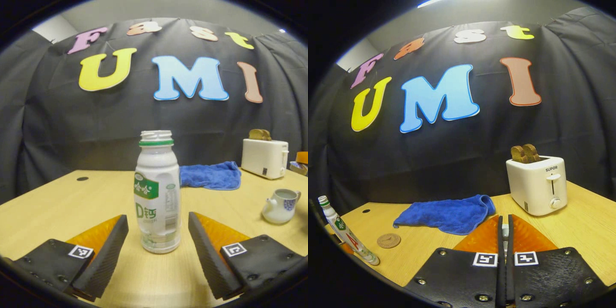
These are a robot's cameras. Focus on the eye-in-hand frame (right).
Length of the straight line joining the white two-slot plastic toaster near (537, 185) and the crumpled blue terry-cloth towel near (447, 213)?
28.6 centimeters
Depth reading at the point at (557, 96)?
48.5 centimeters
Work out which of the white two-slot plastic toaster near (537, 185) and the crumpled blue terry-cloth towel near (447, 213) is closer to the camera.
The white two-slot plastic toaster
Tell me the distance from the viewpoint to the point at (426, 139).
54.0 centimeters
